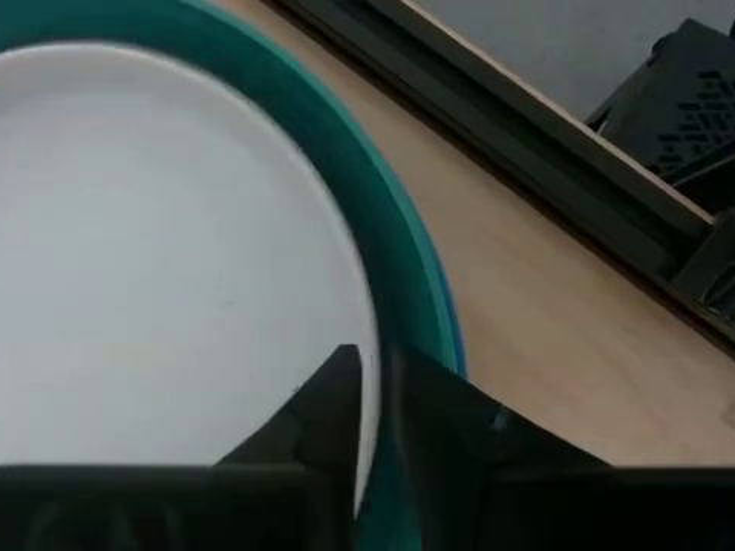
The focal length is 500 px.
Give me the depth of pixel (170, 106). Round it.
15 cm or so.
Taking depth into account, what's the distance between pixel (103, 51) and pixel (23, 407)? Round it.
Somewhere around 11 cm.
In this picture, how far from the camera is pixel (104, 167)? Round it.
It's 15 cm away.
